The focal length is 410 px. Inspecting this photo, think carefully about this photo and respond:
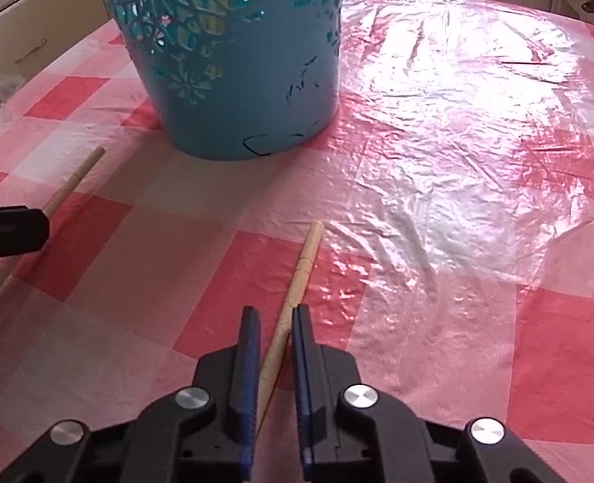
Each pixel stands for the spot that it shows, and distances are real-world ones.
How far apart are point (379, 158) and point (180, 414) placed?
0.147 m

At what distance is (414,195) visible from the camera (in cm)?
16.8

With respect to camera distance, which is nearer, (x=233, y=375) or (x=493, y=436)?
(x=493, y=436)

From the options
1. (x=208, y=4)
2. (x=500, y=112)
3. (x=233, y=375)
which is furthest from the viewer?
(x=500, y=112)

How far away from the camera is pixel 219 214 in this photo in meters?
0.170

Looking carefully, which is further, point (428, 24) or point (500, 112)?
point (428, 24)

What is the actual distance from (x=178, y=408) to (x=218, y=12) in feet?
0.428

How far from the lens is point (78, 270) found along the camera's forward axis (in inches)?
6.08

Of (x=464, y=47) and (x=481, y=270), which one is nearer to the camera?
(x=481, y=270)

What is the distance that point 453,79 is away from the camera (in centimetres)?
22.7

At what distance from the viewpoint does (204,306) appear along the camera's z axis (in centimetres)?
14.0

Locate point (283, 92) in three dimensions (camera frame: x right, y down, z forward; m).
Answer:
(-0.005, -0.065, 0.168)

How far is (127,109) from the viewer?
23.6 centimetres

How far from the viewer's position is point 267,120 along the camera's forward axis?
0.177 meters

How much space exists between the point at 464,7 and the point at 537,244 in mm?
278

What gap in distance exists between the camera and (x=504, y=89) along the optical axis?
0.712 ft

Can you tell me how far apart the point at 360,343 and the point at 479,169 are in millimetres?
104

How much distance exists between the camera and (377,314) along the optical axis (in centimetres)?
13.3

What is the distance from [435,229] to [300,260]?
0.055m

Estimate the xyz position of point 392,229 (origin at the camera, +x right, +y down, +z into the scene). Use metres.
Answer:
(0.038, -0.005, 0.156)

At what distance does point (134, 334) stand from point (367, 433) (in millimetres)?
94

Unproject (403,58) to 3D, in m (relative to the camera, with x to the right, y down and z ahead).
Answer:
(0.074, -0.123, 0.248)

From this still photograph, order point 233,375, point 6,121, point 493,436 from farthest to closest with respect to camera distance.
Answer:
point 6,121 → point 233,375 → point 493,436
